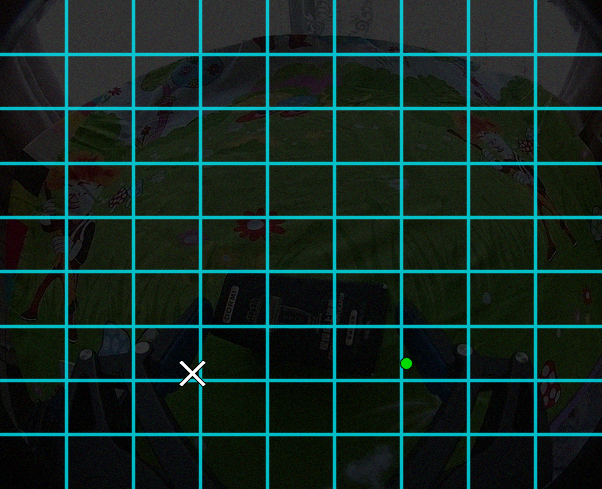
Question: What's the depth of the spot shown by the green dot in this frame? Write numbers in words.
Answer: Twelve centimetres

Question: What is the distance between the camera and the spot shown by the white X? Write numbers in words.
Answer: Twelve centimetres

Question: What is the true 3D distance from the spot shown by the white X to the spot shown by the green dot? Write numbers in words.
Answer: Fourteen centimetres

